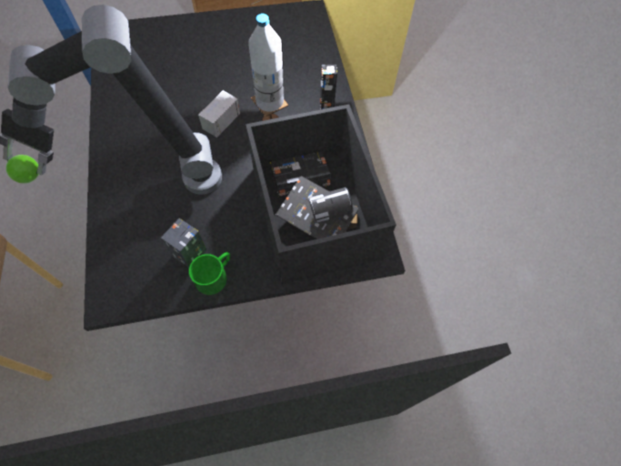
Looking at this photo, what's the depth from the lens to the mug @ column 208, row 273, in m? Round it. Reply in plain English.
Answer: The mug @ column 208, row 273 sits 1.3 meters from the camera.
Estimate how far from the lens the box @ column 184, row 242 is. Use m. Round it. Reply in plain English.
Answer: The camera sees the box @ column 184, row 242 at a depth of 1.2 meters.
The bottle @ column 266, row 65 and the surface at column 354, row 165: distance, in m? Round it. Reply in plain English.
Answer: The 3D distance between the bottle @ column 266, row 65 and the surface at column 354, row 165 comes to 0.4 meters.
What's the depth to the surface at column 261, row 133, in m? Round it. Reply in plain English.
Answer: The distance from the camera to the surface at column 261, row 133 is 1.3 meters.
